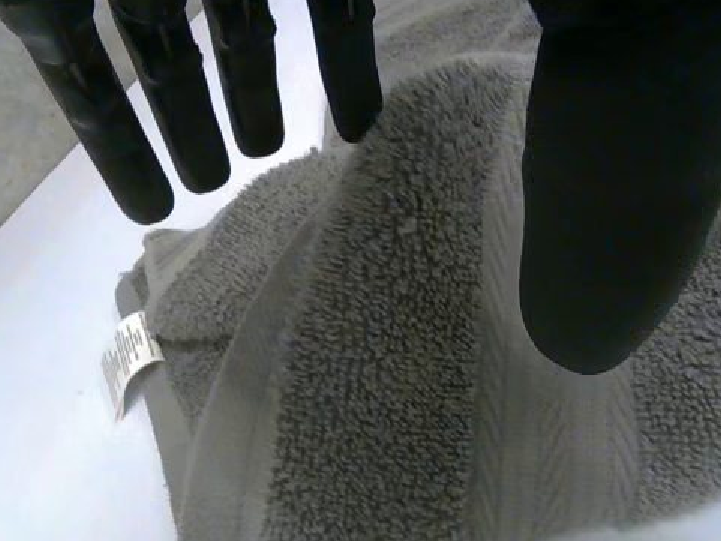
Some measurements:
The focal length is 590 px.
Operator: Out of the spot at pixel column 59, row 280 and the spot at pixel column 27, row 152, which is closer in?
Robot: spot at pixel column 59, row 280
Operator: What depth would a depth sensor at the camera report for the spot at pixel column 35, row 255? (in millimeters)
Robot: 533
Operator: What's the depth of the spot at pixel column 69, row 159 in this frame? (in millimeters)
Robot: 632
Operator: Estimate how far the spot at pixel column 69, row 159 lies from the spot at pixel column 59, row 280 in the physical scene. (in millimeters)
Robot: 205
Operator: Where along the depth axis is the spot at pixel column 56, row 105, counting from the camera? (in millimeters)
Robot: 627
